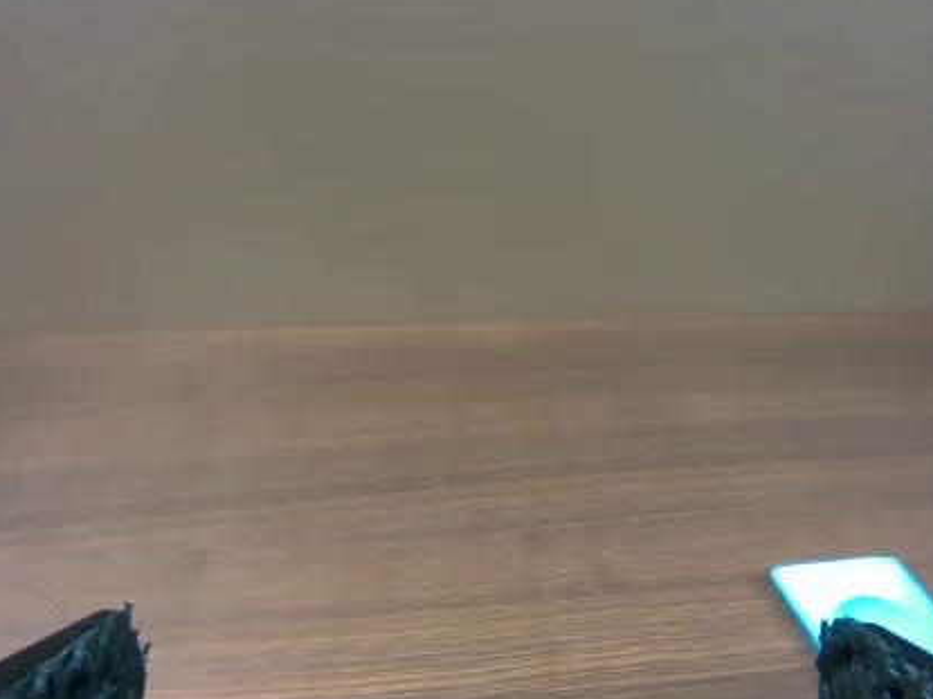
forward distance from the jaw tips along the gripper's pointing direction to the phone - 20.4 centimeters
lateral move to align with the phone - Right 17.7 centimeters
